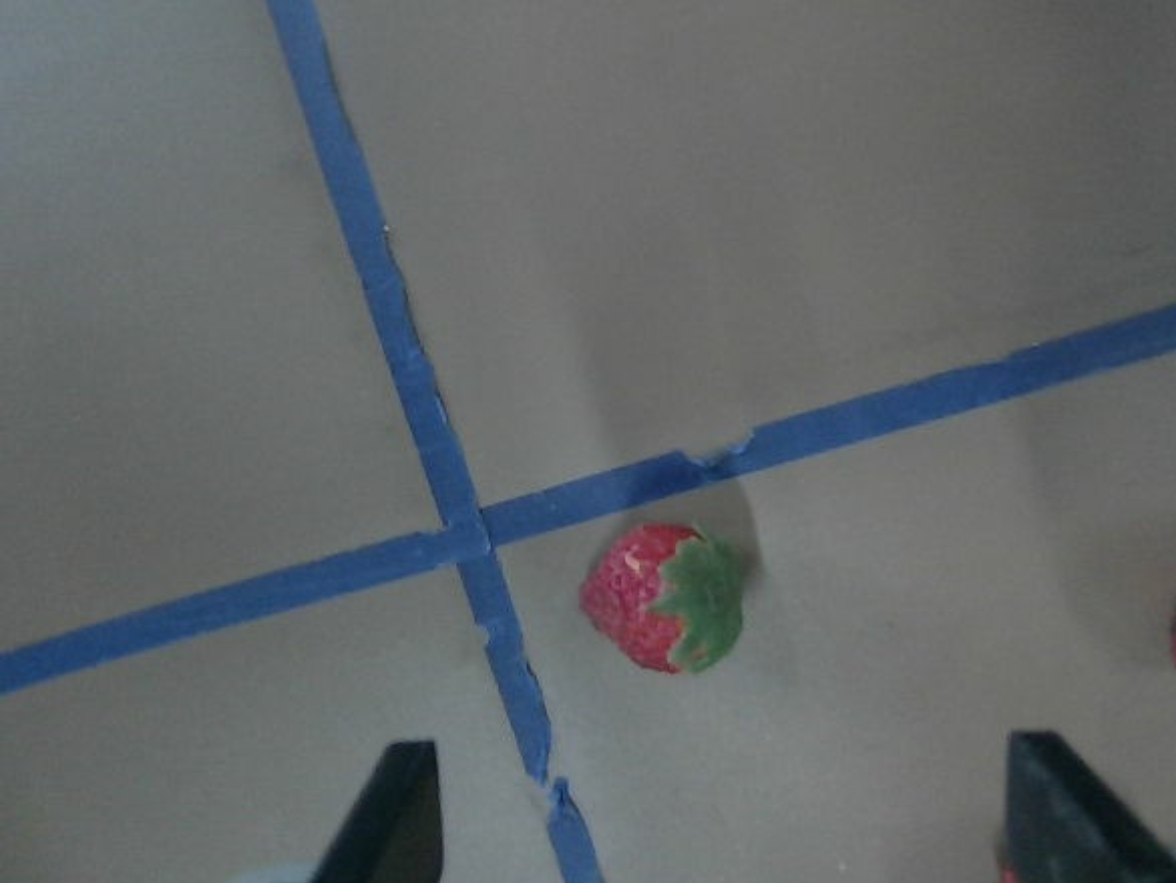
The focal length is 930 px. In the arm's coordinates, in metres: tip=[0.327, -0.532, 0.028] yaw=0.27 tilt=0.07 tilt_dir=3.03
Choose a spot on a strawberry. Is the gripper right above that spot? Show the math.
Strawberry: pixel (664, 594)
Spot straight below the gripper: (715, 647)
Offset right in the picture ≈ -0.011 m
Offset up in the picture ≈ 0.022 m
Picture right, in the arm's axes = (cos(yaw), sin(yaw)) = (cos(0.27), sin(0.27)) = (0.964, 0.267)
Picture up, in the arm's axes = (-sin(yaw), cos(yaw)) = (-0.267, 0.964)
Move = offset right × picture right + offset up × picture up = -0.011 × (0.964, 0.267) + 0.022 × (-0.267, 0.964) = (-0.016, 0.018) m
Target = tip + move = (0.327, -0.532) + (-0.016, 0.018) = (0.311, -0.514) m
Distance to move = √((-0.016)² + 0.018²) = 0.024 m
Lined up (within 0.02 m)? 0.024 ≥ 0.02, so no
